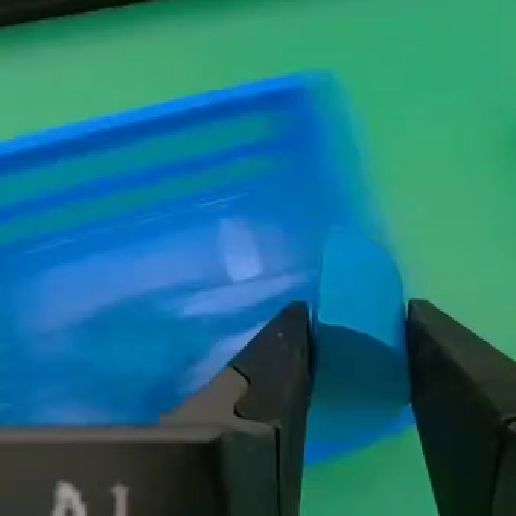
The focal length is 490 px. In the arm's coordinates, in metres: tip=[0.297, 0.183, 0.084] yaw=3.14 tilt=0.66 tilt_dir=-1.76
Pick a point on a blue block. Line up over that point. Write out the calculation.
Blue block: at (361, 321)
Spot straight below the gripper: (355, 332)
Offset right in the picture ≈ -0.004 m
Offset up in the picture ≈ -0.001 m
Picture right, in the arm's axes = (cos(yaw), sin(yaw)) = (cos(3.14), sin(3.14)) = (-1.000, 0.002)
Picture up, in the arm's axes = (-sin(yaw), cos(yaw)) = (-0.002, -1.000)
Move = offset right × picture right + offset up × picture up = -0.004 × (-1.000, 0.002) + (-0.001) × (-0.002, -1.000) = (0.004, 0.001) m
New position = tip + move = (0.297, 0.183) + (0.004, 0.001) = (0.301, 0.184) m
Distance to move = √(0.004² + 0.001²) = 0.004 m
Already lined up (within 0.02 m)? 0.004 < 0.02, so yes
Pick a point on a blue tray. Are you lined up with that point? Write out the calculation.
Blue tray: at (79, 258)
Spot straight below the gripper: (355, 332)
Offset right in the picture ≈ -0.088 m
Offset up in the picture ≈ 0.038 m
Picture right, in the arm's axes = (cos(yaw), sin(yaw)) = (cos(3.14), sin(3.14)) = (-1.000, 0.002)
Picture up, in the arm's axes = (-sin(yaw), cos(yaw)) = (-0.002, -1.000)
Move = offset right × picture right + offset up × picture up = -0.088 × (-1.000, 0.002) + 0.038 × (-0.002, -1.000) = (0.088, -0.038) m
New position = tip + move = (0.297, 0.183) + (0.088, -0.038) = (0.385, 0.145) m
Distance to move = √(0.088² + (-0.038)²) = 0.096 m
Lined up (within 0.02 m)? 0.096 ≥ 0.02, so no
